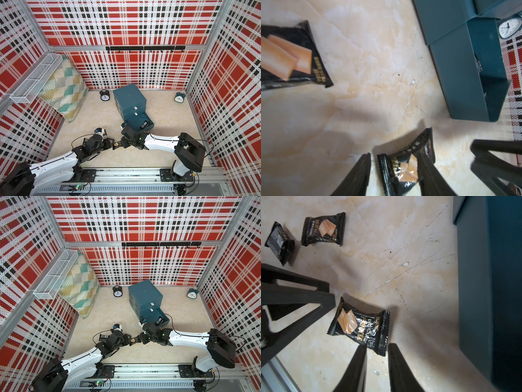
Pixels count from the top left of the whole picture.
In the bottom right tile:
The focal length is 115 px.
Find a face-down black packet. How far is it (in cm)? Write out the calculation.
Pixel: (279, 241)
Edge pixels: (272, 250), (288, 235)
Span in pixels = sqrt((288 - 272)**2 + (250 - 235)**2) = 22 px
True span ~ 4.3 cm
Distance = focal length * true span / span in pixels = 115 * 4.3 / 22 = 22.5 cm
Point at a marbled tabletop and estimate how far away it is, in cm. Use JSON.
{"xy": [388, 258], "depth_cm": 16.9}
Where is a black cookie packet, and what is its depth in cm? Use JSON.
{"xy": [361, 327], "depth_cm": 14.7}
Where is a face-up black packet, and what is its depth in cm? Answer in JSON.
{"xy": [323, 229], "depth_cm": 19.0}
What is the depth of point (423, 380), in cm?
13.6
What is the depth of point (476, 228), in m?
0.095
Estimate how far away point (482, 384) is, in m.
0.120
